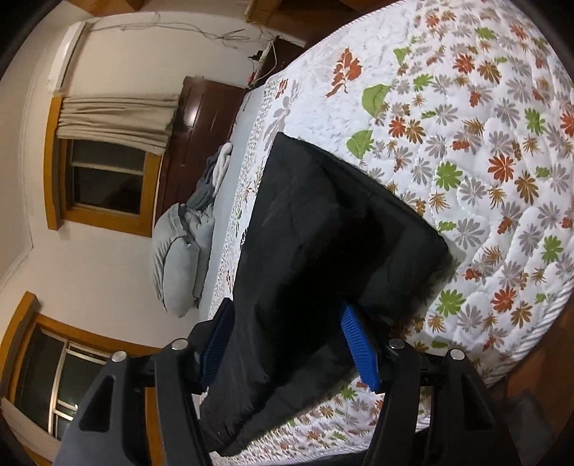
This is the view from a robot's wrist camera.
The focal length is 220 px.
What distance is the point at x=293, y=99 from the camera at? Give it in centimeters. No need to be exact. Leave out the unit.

32

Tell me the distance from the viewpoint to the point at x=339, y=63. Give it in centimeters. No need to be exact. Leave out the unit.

19

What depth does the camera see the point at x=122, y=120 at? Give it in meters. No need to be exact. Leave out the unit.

1.31

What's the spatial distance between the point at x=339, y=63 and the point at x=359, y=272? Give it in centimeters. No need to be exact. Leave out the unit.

24

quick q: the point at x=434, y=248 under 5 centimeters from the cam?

no

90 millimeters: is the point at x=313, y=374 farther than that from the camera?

yes

